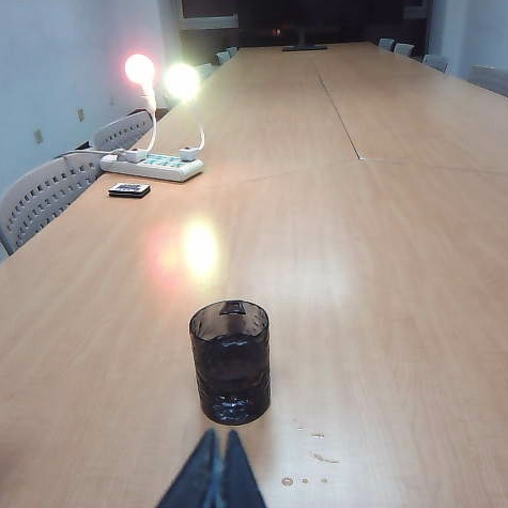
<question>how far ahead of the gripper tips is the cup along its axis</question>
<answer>Around 0.263 meters</answer>
